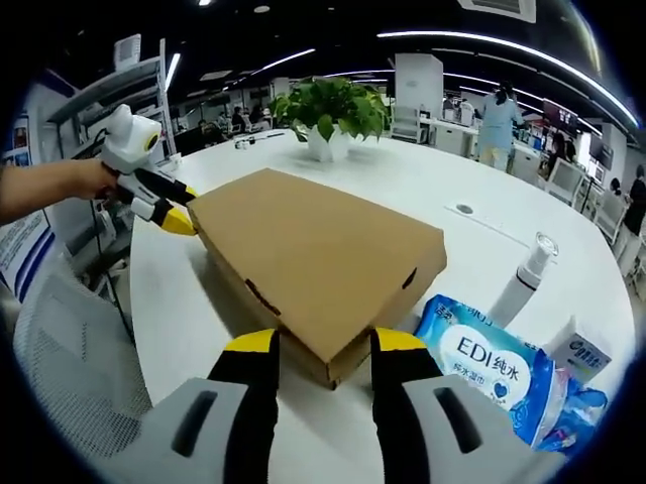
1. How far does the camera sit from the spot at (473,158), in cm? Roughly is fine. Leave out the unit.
225
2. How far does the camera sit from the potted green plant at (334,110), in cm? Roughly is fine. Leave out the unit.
53
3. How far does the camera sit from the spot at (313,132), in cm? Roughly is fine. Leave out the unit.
60
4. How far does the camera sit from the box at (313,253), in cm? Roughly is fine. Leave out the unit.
15
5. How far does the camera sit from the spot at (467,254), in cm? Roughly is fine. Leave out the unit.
28
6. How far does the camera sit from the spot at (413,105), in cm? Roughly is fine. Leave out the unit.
432
